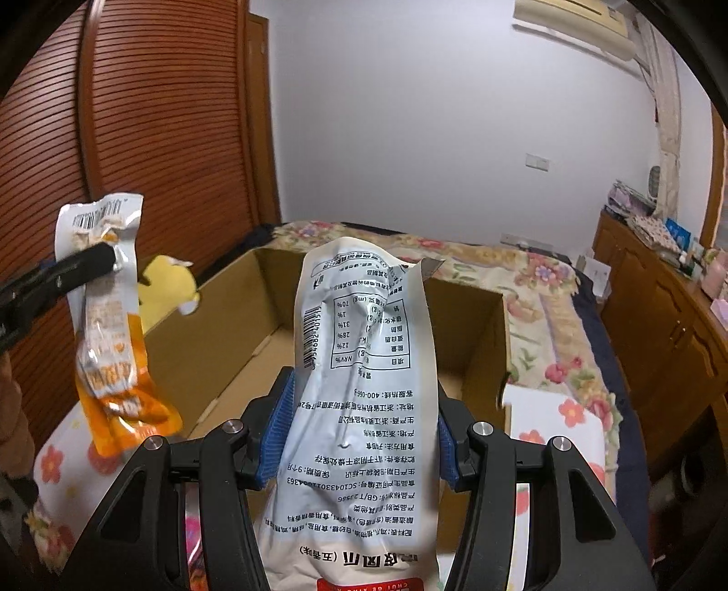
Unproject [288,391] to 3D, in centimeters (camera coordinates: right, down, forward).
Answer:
(-2.5, 3.3, 9.7)

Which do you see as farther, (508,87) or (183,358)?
(508,87)

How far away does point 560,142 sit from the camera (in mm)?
1253

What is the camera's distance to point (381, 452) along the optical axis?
0.265 feet

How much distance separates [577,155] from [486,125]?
2.234 ft

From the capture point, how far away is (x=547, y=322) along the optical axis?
0.788 meters

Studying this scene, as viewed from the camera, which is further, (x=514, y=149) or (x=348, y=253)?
(x=514, y=149)

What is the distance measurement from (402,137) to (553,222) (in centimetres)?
123.1

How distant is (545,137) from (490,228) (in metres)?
0.802

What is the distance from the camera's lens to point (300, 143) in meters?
1.906

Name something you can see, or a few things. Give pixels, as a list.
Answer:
- orange packet (108, 328)

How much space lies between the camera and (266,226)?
1.241 meters

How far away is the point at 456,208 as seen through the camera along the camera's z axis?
182.9cm

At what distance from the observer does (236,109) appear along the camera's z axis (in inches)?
34.62

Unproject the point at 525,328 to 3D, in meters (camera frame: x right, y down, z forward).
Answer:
(0.537, 0.089, 0.775)

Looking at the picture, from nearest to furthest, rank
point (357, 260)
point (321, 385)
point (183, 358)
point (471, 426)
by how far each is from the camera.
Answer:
1. point (471, 426)
2. point (321, 385)
3. point (357, 260)
4. point (183, 358)

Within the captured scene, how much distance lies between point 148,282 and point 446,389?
721 millimetres

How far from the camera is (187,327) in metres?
0.255
